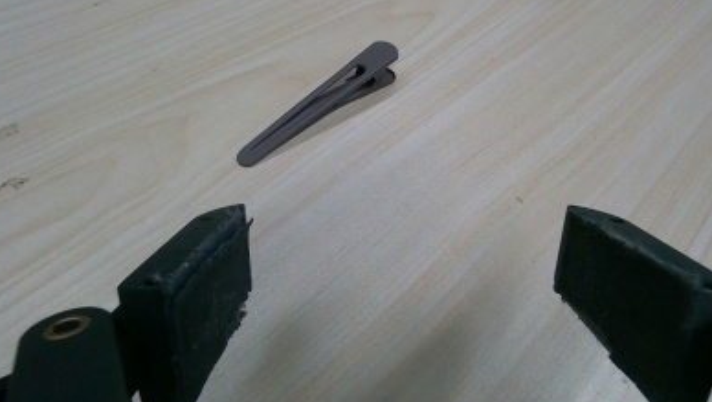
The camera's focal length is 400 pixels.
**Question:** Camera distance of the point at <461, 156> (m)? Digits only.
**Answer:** 0.157

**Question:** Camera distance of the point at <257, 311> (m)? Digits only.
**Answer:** 0.123

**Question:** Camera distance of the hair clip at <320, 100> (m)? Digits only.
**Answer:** 0.162

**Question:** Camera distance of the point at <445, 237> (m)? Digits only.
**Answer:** 0.139

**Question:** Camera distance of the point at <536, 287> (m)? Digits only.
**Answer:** 0.130

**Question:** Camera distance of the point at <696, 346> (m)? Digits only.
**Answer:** 0.063

